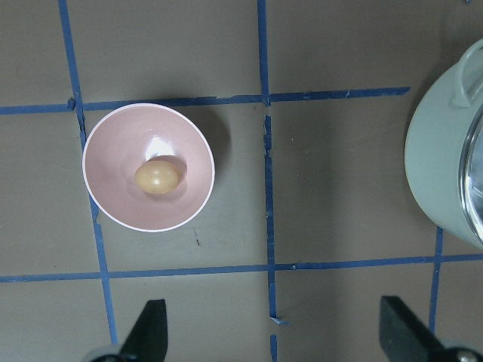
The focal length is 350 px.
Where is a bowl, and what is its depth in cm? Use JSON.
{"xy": [114, 151], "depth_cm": 43.3}
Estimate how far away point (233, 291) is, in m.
0.510
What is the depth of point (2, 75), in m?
0.435
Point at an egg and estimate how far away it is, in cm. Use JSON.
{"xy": [157, 177], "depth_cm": 42.8}
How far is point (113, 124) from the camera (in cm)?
40.1
